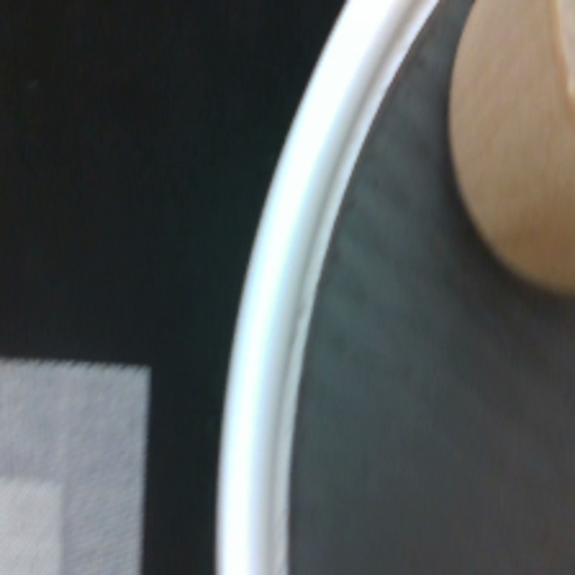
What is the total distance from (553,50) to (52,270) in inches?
11.90

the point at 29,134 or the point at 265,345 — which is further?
the point at 29,134

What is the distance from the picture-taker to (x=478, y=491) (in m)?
0.16

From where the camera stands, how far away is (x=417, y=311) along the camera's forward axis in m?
0.16

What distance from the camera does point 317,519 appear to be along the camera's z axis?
0.526 feet

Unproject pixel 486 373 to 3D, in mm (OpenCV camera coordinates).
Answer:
(48, 14, 161)

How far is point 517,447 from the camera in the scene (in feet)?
0.53

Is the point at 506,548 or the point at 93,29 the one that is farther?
the point at 93,29

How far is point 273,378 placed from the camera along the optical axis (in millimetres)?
154

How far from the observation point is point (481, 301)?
0.16 metres

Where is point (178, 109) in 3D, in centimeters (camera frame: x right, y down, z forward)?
(-6.5, -6.5, 34.6)

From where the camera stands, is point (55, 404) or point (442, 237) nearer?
point (442, 237)

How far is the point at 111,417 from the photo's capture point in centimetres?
33.8

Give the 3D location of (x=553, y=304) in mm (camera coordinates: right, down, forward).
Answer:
(65, 3, 162)

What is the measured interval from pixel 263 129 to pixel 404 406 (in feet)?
0.67

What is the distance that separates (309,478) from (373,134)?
6.1 centimetres

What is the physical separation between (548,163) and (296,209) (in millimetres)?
62

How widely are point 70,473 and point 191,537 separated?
0.223ft

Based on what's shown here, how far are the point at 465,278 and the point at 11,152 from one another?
277 mm

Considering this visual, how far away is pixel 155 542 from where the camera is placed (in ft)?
1.09

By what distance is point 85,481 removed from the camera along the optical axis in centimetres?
33.6
